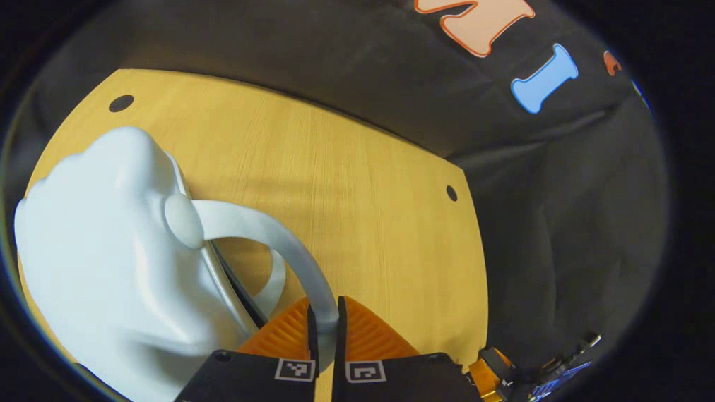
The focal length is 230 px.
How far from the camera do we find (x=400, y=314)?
342mm

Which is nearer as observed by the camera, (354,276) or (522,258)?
(354,276)

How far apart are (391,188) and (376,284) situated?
222 millimetres

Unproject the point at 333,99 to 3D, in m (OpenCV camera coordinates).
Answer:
(-0.046, -0.253, 0.445)

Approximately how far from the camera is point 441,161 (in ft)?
2.144

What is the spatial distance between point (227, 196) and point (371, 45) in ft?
1.218

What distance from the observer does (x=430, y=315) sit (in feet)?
1.255

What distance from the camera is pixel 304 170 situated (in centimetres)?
35.9

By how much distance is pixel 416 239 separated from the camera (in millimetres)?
444

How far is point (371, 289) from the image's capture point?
1.097 ft

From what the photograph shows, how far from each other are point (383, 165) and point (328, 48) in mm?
296

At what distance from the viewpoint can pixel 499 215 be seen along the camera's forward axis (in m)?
0.672

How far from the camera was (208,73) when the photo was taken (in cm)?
32.6

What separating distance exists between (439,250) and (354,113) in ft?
1.318

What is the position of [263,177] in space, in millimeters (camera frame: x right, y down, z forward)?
(-139, -41, 312)

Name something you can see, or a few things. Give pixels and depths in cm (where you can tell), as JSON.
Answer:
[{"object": "small pale blue suitcase", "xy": [107, 254]}, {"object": "wooden table", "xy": [362, 204], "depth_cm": 39.8}]

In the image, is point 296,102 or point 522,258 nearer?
point 296,102
